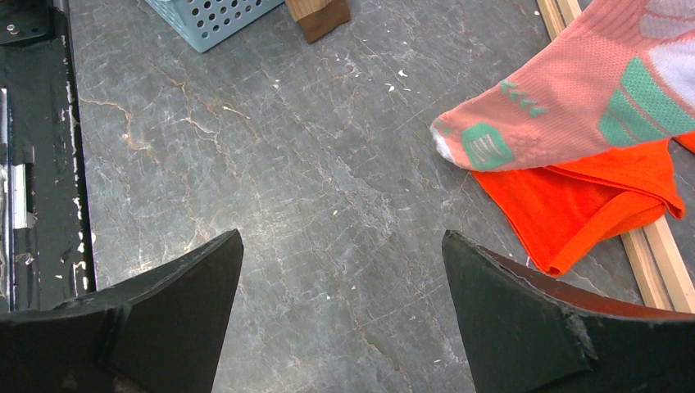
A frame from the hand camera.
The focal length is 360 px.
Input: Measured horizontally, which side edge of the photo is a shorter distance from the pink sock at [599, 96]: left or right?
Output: Right.
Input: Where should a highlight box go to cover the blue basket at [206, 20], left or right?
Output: Left.
